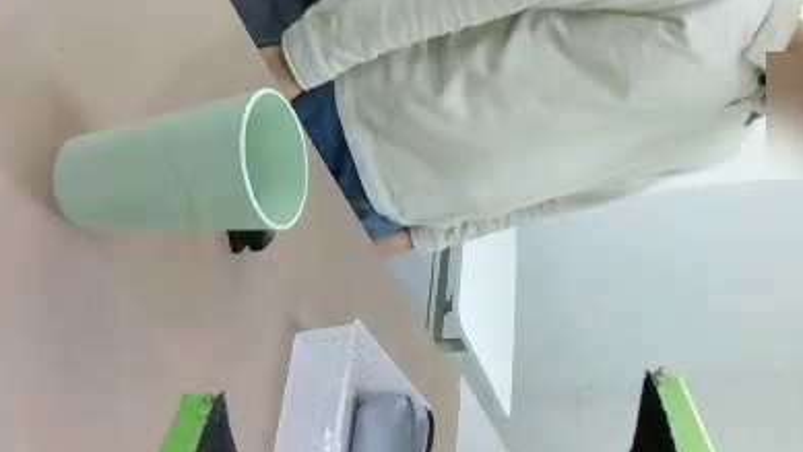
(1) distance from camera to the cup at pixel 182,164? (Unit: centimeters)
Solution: 43.0 centimeters.
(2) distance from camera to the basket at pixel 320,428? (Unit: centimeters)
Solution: 72.8 centimeters.
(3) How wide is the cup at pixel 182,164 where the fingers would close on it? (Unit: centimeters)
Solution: 7.5 centimeters.
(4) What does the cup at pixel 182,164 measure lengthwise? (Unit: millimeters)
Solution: 173 millimeters.
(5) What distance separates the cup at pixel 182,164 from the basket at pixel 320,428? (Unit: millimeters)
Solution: 394 millimeters.
